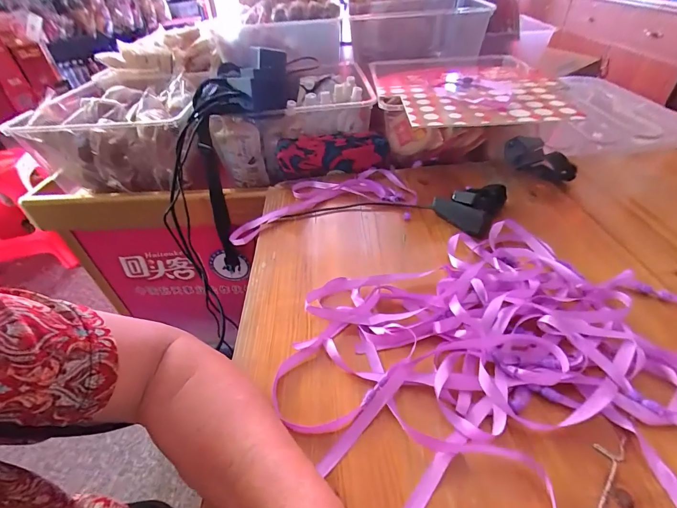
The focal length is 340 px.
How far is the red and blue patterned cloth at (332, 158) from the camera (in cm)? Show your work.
Endpoints: (276, 159), (389, 148)
Physical size: about 18.2 cm
Apparent size = sqrt((389 - 276)^2 + (159 - 148)^2) = 114 px
Distance = focal length * physical size / apparent size = 340 * 18.2 / 114 = 54.3 cm
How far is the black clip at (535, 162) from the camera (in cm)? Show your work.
Endpoints: (504, 145), (577, 170)
Physical size: about 11.4 cm
Apparent size = sqrt((577 - 504)^2 + (170 - 145)^2) = 77 px
Distance = focal length * physical size / apparent size = 340 * 11.4 / 77 = 50.3 cm
